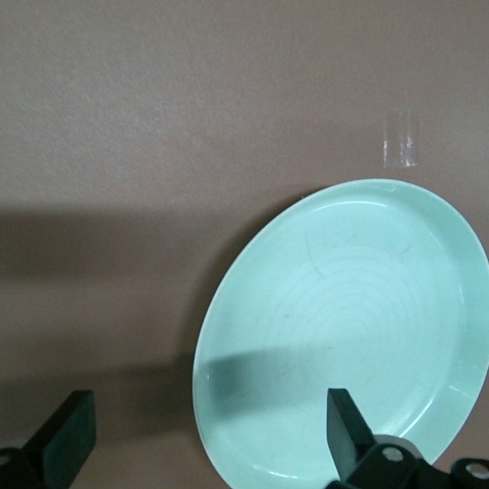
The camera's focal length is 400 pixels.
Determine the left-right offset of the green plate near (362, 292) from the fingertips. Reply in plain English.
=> With respect to the gripper tips, the lateral displacement of the green plate near (362, 292) is 8.0 centimetres to the right.
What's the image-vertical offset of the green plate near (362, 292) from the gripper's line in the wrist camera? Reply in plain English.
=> In end-effector coordinates, the vertical delta from the gripper's pointing axis to the green plate near (362, 292) is 3.3 centimetres up.
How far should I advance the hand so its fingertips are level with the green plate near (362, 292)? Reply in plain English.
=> The green plate near (362, 292) lies ahead of the gripper tips, along the gripper axis, by 5.6 centimetres.
